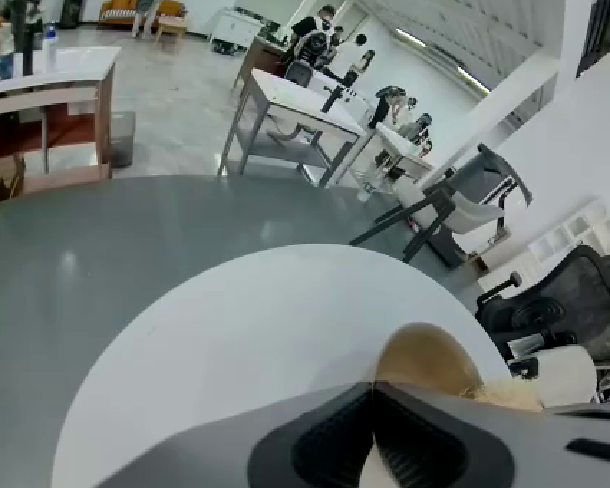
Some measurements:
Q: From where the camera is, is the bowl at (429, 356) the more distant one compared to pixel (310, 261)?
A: No
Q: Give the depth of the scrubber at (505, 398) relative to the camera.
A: 7.7 cm
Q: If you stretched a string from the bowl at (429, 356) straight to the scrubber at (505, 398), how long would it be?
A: 6.1 cm
